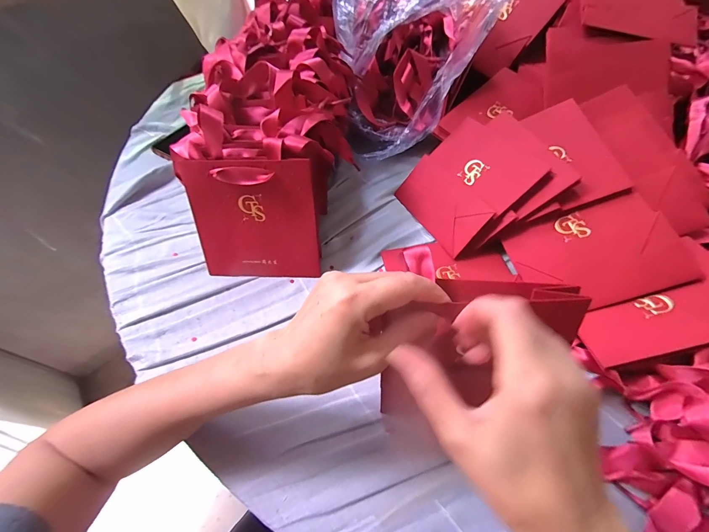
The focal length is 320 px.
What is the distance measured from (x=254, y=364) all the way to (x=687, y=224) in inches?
17.11

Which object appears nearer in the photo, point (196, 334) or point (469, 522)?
point (469, 522)

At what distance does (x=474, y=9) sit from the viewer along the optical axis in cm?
42.9

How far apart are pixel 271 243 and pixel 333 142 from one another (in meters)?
0.148

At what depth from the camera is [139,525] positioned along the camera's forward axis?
0.892 meters

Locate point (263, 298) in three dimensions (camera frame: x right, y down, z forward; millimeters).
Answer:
(-106, 38, 374)

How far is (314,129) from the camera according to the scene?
13.99 inches

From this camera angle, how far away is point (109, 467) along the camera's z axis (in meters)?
0.247

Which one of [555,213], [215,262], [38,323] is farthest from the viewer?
[38,323]

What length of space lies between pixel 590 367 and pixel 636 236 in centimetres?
13.8

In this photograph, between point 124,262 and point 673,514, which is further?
point 124,262

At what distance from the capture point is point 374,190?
469 mm

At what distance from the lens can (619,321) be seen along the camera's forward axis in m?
0.301

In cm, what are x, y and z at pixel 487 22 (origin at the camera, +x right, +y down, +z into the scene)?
(16.7, -30.4, 39.9)

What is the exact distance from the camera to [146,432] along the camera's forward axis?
235 mm

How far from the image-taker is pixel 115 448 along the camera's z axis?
9.42 inches

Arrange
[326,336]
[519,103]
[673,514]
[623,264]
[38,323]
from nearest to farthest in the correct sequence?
[326,336] → [673,514] → [623,264] → [519,103] → [38,323]

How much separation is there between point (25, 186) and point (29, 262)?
26.1 cm

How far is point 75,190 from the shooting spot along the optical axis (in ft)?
3.141

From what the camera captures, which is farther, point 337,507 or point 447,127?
point 447,127

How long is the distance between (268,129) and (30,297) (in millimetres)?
1177

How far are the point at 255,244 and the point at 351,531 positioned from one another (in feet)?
0.945

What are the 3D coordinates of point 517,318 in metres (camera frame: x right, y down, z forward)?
(0.086, 0.028, 0.168)
